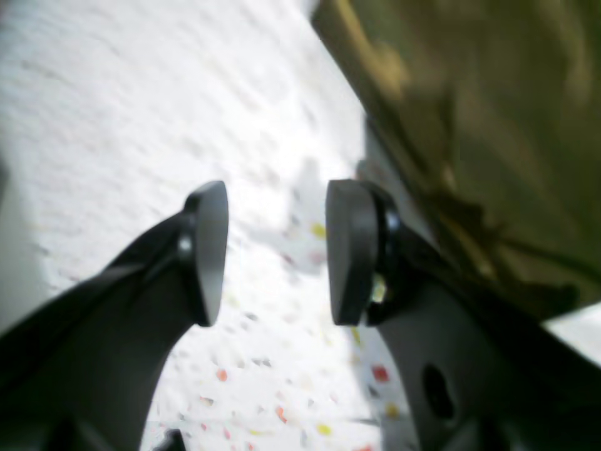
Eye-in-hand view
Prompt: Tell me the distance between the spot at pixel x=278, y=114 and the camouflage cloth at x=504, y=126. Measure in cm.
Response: 13.6 centimetres

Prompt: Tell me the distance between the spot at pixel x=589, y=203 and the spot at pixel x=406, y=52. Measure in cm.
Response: 11.5 centimetres

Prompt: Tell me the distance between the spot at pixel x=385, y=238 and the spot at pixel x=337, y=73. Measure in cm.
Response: 15.8 centimetres

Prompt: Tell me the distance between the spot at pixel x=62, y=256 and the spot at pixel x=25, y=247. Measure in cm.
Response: 12.3 centimetres

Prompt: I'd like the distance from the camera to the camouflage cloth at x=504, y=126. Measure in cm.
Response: 16.9 centimetres

